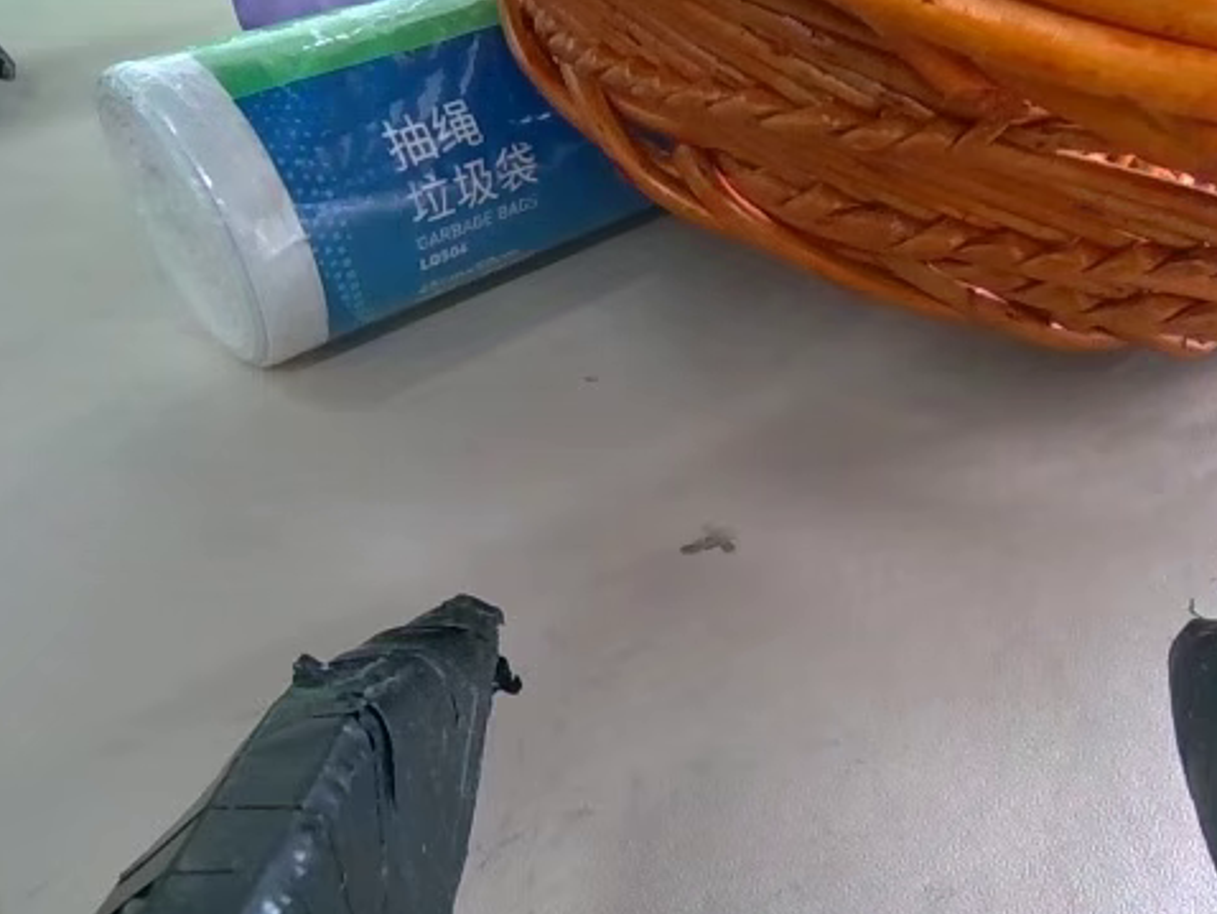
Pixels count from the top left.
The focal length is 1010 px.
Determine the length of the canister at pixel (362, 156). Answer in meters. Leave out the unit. 0.079
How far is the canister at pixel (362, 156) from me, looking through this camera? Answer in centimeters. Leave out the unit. 17.6
